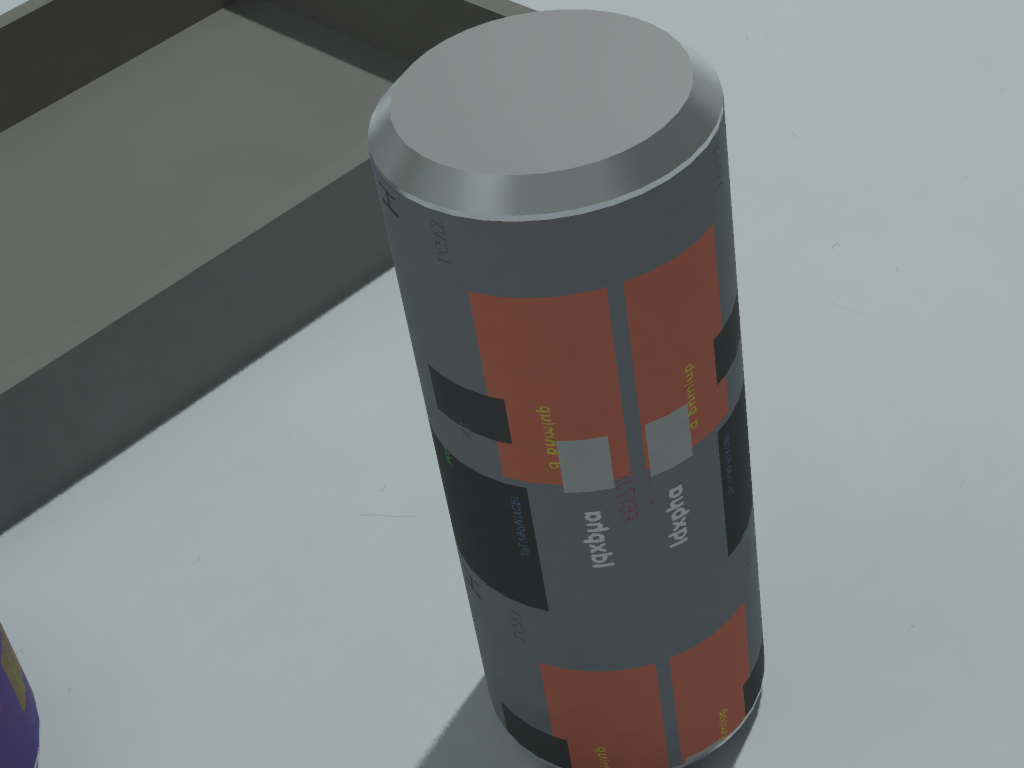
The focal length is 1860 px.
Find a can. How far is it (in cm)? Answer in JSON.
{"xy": [583, 375], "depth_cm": 27.5}
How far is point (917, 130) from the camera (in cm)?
48.7
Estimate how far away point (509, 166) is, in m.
0.259
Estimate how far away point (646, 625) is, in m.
0.311
